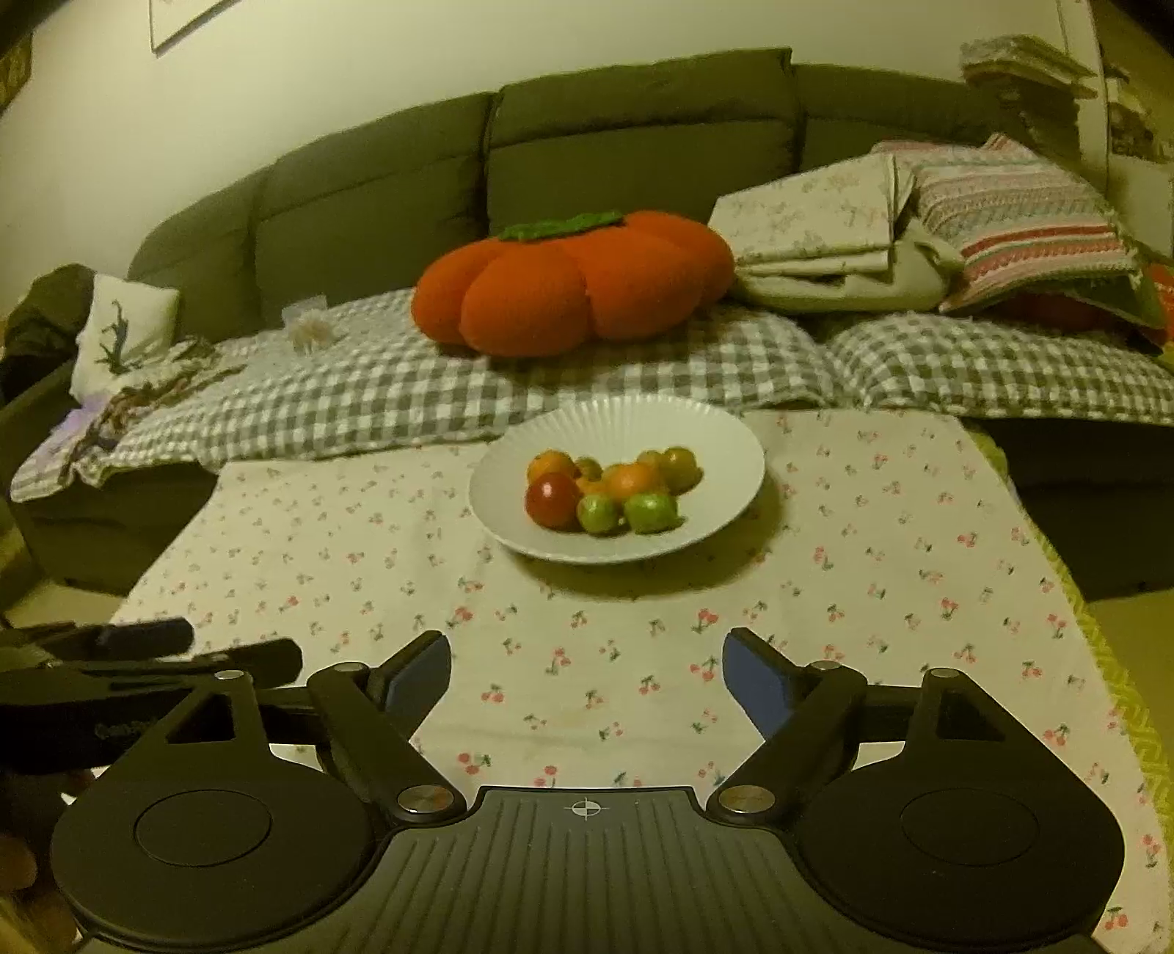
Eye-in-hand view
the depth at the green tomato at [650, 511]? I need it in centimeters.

34.3 cm.

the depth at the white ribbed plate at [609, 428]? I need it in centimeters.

46.4 cm.

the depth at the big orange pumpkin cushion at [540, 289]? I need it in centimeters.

47.4 cm.

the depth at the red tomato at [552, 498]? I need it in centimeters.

36.2 cm.

